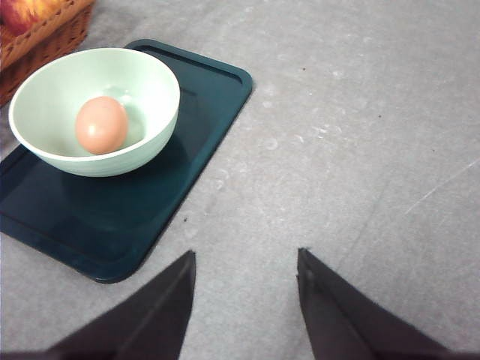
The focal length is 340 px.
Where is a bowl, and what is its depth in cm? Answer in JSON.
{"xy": [46, 104], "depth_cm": 30.3}
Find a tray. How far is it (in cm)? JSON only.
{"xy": [99, 225], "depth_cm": 28.2}
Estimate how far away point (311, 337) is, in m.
0.106
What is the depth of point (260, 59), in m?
0.420
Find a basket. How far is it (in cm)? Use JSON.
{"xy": [54, 37], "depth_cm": 36.4}
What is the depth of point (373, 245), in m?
0.288
